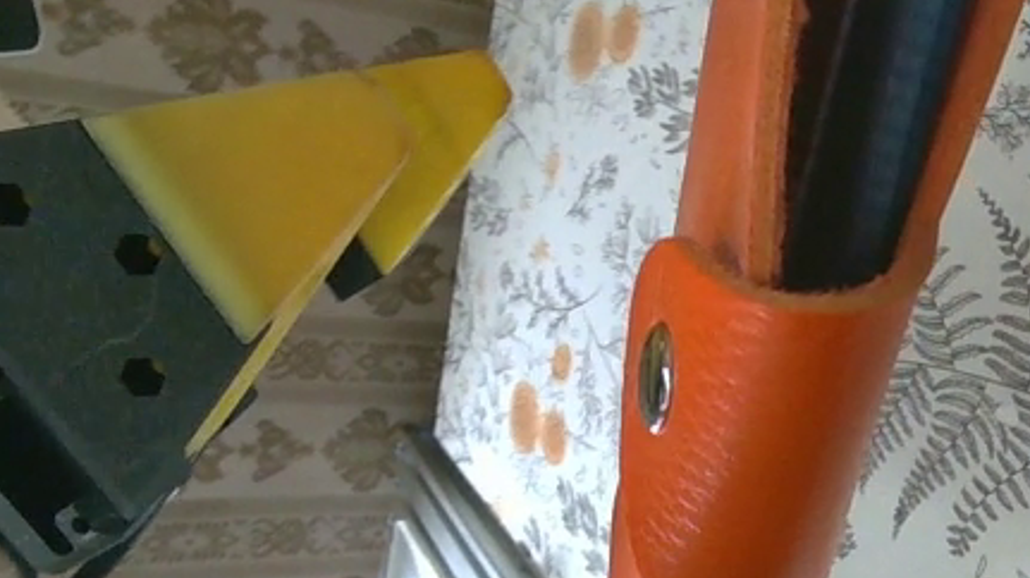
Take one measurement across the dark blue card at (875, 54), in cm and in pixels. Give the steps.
True span ≈ 1.1 cm
Endpoints: (802, 46), (954, 64)
Span in the image = sqrt((954 - 802)^2 + (64 - 46)^2) = 153 px
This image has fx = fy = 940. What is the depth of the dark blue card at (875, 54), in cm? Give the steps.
Depth = focal length * true span / span in the image = 940 * 1.1 / 153 = 6.8 cm
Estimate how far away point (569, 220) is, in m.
0.477
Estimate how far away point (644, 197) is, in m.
0.414
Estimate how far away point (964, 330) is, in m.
0.257
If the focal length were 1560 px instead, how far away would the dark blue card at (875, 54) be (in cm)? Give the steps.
Depth = focal length * true span / span in the image = 1560 * 1.1 / 153 = 11.2 cm
